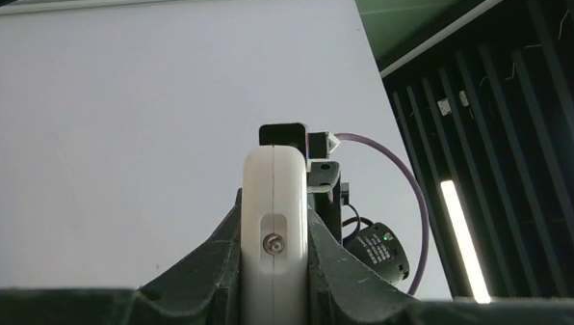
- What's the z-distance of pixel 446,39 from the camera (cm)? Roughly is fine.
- approx. 226 centimeters
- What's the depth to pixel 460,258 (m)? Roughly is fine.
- approx. 2.65 meters
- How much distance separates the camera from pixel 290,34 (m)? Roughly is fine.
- approx. 1.01 meters
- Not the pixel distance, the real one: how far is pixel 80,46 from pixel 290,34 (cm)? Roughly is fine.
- approx. 47 centimeters
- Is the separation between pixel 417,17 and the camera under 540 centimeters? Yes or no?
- yes
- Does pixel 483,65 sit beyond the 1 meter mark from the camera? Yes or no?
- yes
